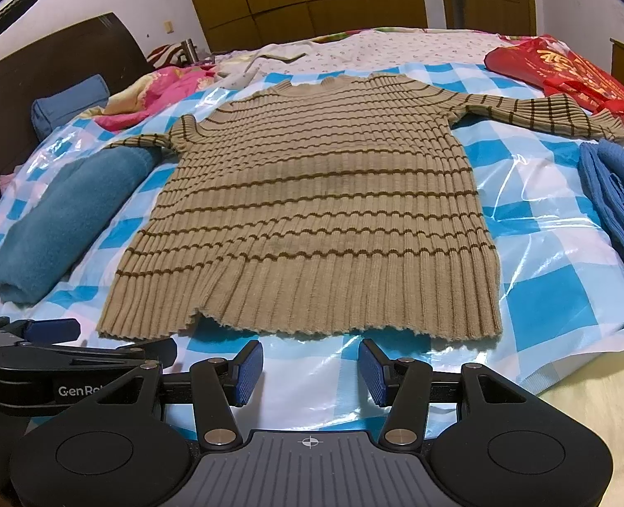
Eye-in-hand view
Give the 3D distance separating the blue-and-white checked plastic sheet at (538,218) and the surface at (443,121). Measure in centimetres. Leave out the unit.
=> 19.0
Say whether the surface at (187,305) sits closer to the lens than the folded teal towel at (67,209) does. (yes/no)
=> Yes
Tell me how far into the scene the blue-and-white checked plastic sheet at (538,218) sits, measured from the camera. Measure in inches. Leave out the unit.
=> 8.4
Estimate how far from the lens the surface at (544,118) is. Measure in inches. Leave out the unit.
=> 11.4
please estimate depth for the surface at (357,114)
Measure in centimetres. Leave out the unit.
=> 39.6
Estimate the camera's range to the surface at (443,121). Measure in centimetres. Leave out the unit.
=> 34.1
